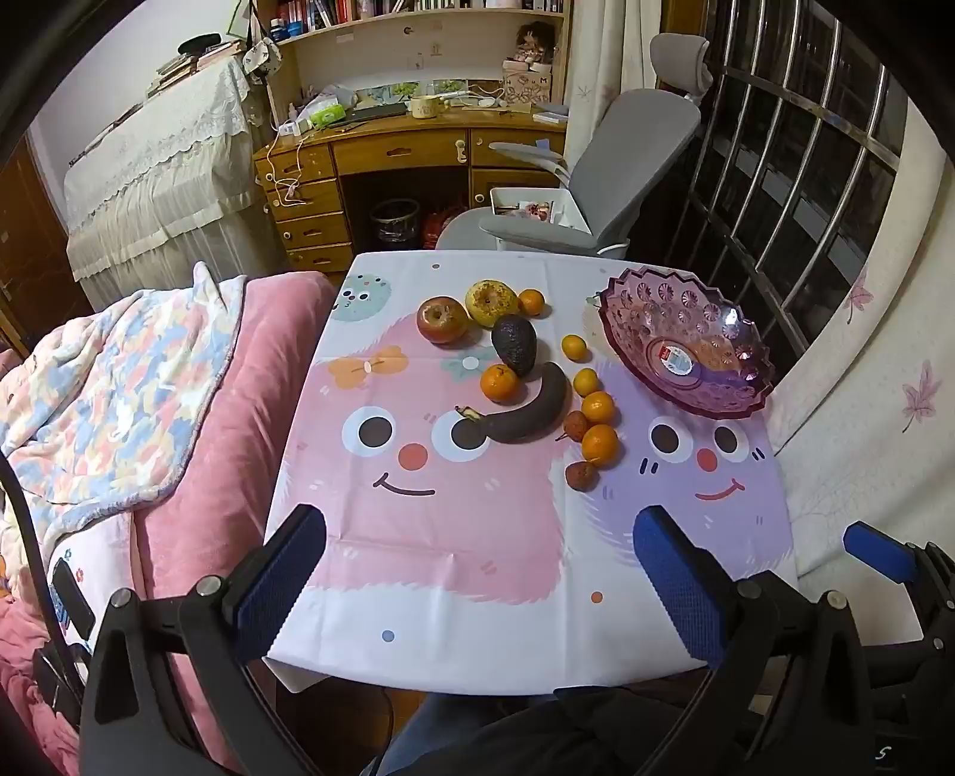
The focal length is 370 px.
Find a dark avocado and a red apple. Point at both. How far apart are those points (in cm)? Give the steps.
Dark avocado: pixel (515, 345), depth: about 43.7 cm
Red apple: pixel (442, 320), depth: about 45.9 cm
Gap in the image plane: about 9.7 cm
Depth gap = 45.9 - 43.7 = 2.2 cm
Distance = sqrt(gap in the image plane^2 + depth gap^2) = sqrt(9.7^2 + 2.2^2) = 9.9 cm
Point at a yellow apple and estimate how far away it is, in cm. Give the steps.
Pixel: (491, 302)
Edge pixels: (468, 313), (512, 290)
Size in the image = sqrt((512 - 468)^2 + (313 - 290)^2) = 50 px
Physical size: about 6.7 cm
Distance = focal length * physical size / size in the image = 370 * 6.7 / 50 = 49.6 cm
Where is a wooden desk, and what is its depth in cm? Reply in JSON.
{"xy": [388, 156], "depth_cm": 105.1}
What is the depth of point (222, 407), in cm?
59.6
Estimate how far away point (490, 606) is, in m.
0.321
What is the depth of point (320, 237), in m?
1.331
